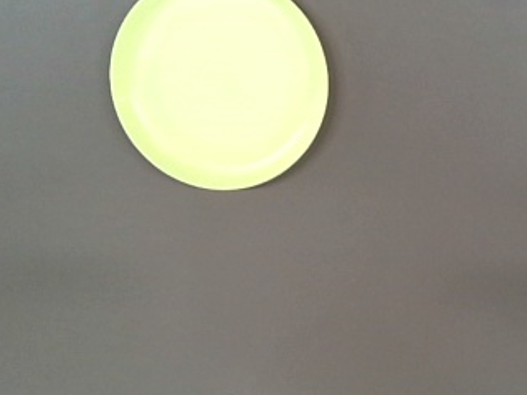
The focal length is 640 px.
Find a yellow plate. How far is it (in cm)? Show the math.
Pixel: (218, 65)
Edge pixels: (111, 79), (327, 79)
Span in the image = 327 - 111 = 216 px
Physical span ≈ 18.5 cm
Distance = focal length · physical span / span in the image = 640 · 18.5 / 216 = 54.8 cm
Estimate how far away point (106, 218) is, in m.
0.59
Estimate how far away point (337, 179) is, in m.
0.58
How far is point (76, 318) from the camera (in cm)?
61.9
